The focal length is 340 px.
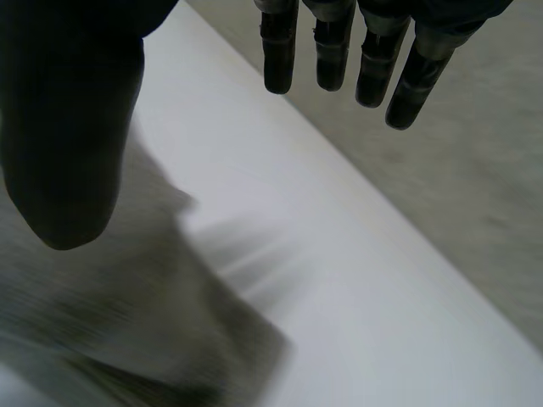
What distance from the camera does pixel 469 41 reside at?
558mm

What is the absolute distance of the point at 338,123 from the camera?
27.72 inches

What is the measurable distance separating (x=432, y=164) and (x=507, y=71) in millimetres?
185

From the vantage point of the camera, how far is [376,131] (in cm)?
66.5

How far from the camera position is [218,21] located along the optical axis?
0.821 metres

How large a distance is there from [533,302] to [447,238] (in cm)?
16.7

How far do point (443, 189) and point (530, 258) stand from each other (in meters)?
0.179

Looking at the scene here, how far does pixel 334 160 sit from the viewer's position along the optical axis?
663 millimetres

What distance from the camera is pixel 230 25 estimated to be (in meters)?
0.804

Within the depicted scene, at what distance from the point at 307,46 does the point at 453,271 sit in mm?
536

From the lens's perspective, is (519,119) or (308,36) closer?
(519,119)

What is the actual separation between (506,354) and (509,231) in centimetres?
20.0

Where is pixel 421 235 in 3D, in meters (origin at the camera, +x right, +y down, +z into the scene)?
(0.292, 0.066, 0.637)

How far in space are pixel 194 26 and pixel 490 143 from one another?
2.159 feet

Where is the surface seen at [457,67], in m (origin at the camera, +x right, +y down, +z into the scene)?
(0.328, -0.231, 0.574)

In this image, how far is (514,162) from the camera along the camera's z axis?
1.814 feet

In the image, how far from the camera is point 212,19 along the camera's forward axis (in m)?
0.830

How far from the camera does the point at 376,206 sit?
621mm

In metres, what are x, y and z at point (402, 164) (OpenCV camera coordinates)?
(0.261, -0.071, 0.649)
